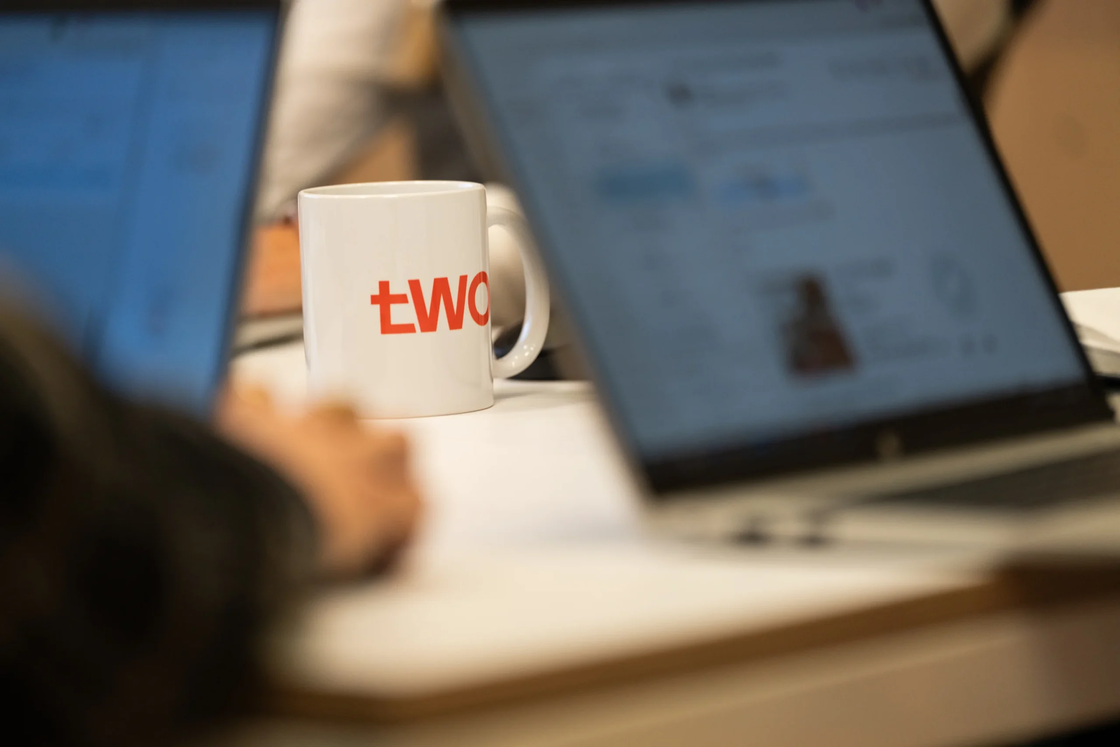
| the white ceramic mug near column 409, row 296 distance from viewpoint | 89.1 centimetres |
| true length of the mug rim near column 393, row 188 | 8.0 centimetres |
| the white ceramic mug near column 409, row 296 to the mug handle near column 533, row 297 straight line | 8.3 centimetres |
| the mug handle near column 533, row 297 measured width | 2.8 centimetres |
